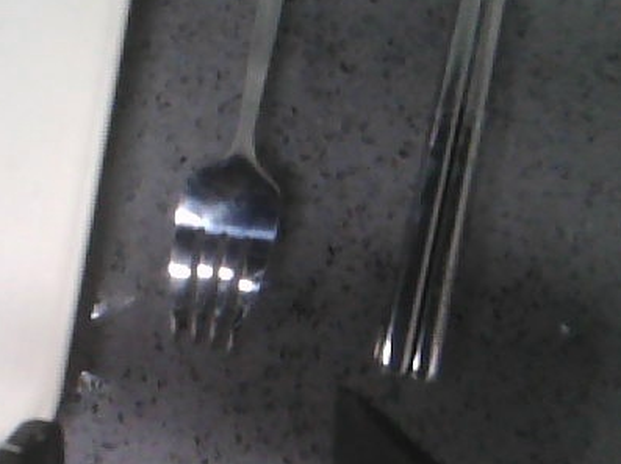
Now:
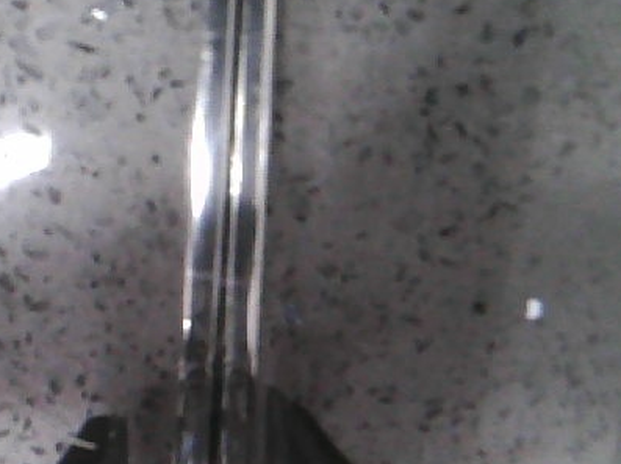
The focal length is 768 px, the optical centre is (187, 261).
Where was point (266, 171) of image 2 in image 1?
[506, 1]
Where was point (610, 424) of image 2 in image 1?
out of view
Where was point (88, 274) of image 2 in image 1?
[386, 52]
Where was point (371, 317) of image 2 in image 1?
[562, 110]
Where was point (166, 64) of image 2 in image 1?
out of view
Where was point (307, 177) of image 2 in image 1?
[531, 9]
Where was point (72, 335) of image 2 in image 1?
[367, 92]
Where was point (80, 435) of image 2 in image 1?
on the gripper
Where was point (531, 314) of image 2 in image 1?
out of view
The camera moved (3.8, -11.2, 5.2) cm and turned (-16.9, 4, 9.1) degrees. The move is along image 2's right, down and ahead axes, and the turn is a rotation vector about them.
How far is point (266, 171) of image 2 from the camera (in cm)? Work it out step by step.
In image 1: (506, 1)
Lens distortion: small
Corrected for the turn = (506, 1) rotated by (16.9, -4, -9.1) degrees = (423, -330)
Parallax in y = -330 - 171 = -501 px
Pixels from centre = -330 - 261 = -591 px
Depth = (focal length * move down - pixels from centre * move ahead) / parallax = (768 * (-11.2) - (-591) * 5.2) / (-501) = (-8601.6 - (-3073.2)) / (-501) = -5528.4 / (-501) = 11.0 cm
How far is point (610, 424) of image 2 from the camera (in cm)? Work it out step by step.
In image 1: out of view, so can't triangulate
Estimated depth: about 13.2 cm
